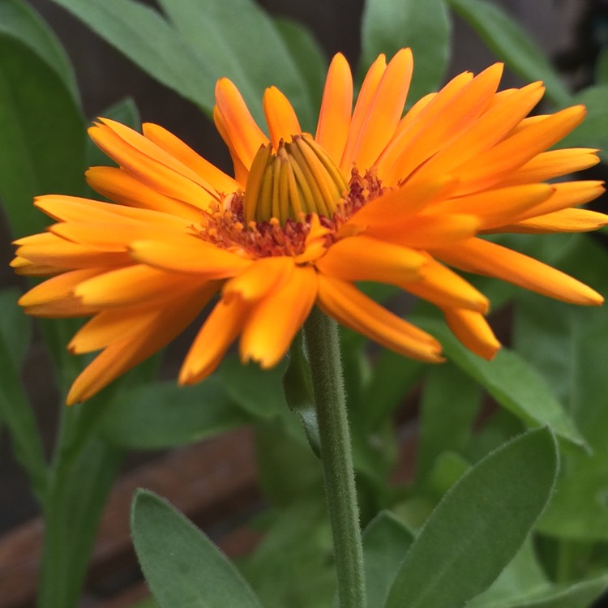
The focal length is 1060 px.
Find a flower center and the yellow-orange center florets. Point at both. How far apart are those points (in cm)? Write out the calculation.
Flower center: at (293, 182), depth ≈ 12.3 cm
Yellow-orange center florets: at (287, 201), depth ≈ 12.4 cm
Difference in the image plane ≈ 0.2 cm
Depth difference = 12.4 − 12.3 = 0.1 cm
Straight-line distance = √(difference in the image plane² + depth difference²) = √(0.2² + 0.1²) = 0.2 cm
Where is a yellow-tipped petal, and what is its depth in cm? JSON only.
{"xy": [518, 149], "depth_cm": 11.2}
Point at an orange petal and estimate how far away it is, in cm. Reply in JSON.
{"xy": [102, 211], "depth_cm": 11.3}
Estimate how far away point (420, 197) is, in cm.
10.5
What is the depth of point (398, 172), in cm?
12.8
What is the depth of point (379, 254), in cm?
10.2
